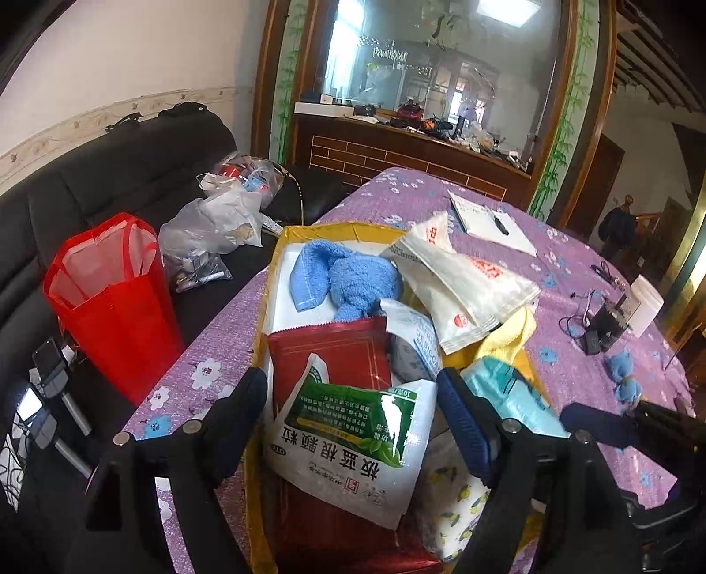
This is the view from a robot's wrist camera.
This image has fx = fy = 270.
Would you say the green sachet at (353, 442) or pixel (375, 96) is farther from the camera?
Pixel (375, 96) lies farther out.
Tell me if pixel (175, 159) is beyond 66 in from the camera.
Nope.
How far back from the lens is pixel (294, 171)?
Its depth is about 119.6 cm.
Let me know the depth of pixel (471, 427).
I'd estimate 7.5 cm.
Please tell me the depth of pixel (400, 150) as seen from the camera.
109.4 cm.
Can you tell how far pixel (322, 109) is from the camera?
Its depth is about 105.8 cm.
